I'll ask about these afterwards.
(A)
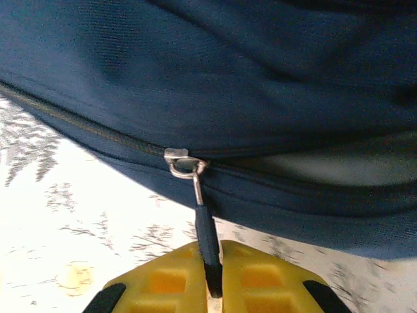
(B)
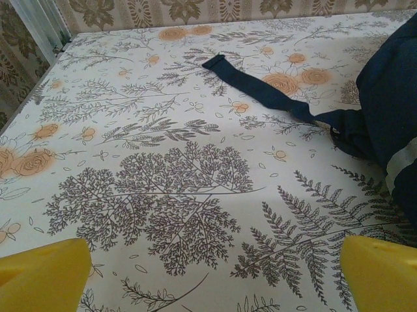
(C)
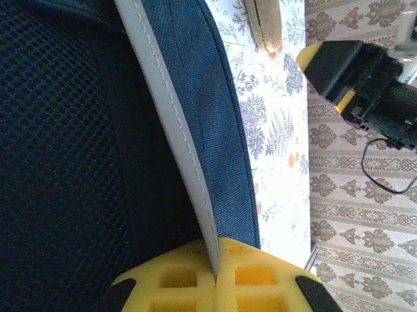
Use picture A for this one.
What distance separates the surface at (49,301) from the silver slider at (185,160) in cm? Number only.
9.7

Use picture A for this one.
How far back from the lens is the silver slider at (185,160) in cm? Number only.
10.3

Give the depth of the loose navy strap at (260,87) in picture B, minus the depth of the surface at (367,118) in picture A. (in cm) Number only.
16.0

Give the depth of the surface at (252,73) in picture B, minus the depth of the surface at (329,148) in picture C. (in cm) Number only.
-41.3

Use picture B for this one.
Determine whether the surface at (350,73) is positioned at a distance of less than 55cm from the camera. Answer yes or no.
yes

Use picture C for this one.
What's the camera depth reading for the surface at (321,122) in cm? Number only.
68.8

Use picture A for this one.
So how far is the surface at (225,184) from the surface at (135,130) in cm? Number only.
4.5

